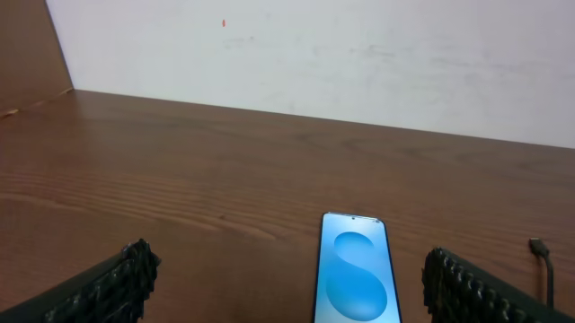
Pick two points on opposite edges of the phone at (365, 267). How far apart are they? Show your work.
True size ≈ 7.4 cm
Opposite edges: (318, 267), (392, 267)
Size in the image = 392 - 318 = 74 px
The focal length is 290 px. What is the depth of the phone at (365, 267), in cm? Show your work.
Depth = focal length * true size / size in the image = 290 * 7.4 / 74 = 29.0 cm
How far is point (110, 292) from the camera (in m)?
0.079
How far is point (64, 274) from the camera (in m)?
0.266
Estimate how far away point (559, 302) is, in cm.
28.1
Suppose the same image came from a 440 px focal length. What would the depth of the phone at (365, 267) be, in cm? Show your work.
Depth = focal length * true size / size in the image = 440 * 7.4 / 74 = 44.0 cm
